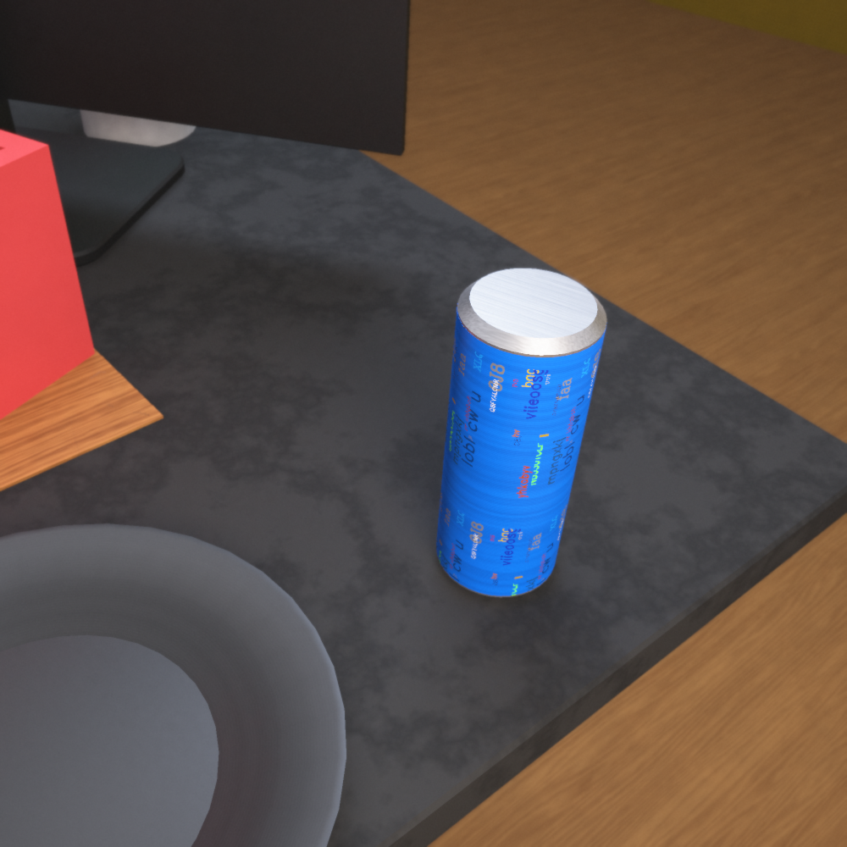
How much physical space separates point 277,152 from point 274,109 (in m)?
0.16

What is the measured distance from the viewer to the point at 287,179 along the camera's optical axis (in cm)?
68.3

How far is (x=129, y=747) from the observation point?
325 millimetres

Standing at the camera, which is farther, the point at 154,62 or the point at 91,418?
the point at 154,62

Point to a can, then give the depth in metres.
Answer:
[515,426], 0.324 metres

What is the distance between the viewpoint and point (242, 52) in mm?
538

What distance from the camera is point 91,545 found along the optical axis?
378 millimetres

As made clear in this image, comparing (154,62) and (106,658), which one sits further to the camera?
(154,62)

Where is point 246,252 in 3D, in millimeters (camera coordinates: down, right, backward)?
(-112, -115, -598)

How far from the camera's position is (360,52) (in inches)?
20.59

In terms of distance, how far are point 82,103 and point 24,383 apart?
21.9 cm

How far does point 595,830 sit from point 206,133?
842 millimetres

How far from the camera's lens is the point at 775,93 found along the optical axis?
2.87m

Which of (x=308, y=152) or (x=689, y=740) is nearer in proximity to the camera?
(x=308, y=152)

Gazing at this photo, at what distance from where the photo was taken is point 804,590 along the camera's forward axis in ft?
4.34

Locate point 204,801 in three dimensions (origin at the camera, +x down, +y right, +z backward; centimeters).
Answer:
(12.9, -7.5, -31.1)

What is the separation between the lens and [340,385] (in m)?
0.50

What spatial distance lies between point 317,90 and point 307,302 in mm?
125
